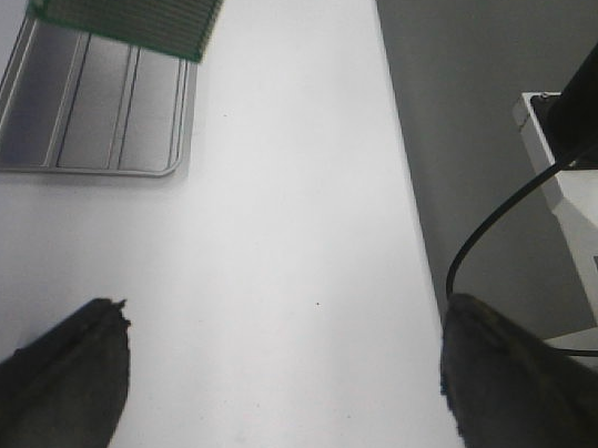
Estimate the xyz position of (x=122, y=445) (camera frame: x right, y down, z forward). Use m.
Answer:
(-0.099, 0.124, 0.308)

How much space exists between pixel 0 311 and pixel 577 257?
1.369 ft

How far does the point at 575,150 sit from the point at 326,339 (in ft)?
0.774

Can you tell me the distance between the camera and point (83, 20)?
193 millimetres

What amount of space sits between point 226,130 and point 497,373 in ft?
1.203

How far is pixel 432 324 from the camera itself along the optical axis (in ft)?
1.205

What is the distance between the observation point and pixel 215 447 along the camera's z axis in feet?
1.029

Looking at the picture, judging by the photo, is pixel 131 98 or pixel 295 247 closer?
pixel 295 247

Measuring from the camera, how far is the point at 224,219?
1.282 feet

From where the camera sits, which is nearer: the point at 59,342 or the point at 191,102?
the point at 59,342

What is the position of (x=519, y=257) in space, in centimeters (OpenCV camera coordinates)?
(45.0, 6.8, 113.7)

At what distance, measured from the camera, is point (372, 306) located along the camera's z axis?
1.210 ft

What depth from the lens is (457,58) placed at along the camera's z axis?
4.807 ft

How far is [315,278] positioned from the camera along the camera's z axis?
1.228 feet

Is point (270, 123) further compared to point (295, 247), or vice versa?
point (270, 123)

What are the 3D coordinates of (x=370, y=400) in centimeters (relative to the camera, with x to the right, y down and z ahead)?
(4.3, 10.7, 33.8)

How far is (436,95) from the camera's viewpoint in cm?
139.2

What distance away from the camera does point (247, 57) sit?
47.9 centimetres

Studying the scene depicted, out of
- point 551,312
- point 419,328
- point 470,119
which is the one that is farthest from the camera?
point 470,119

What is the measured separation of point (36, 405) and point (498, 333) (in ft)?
0.238

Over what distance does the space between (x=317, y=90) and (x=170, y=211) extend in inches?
6.72

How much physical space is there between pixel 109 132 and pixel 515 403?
38.7cm

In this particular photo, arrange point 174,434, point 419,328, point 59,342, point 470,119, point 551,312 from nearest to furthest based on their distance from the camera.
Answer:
point 59,342 < point 174,434 < point 419,328 < point 551,312 < point 470,119
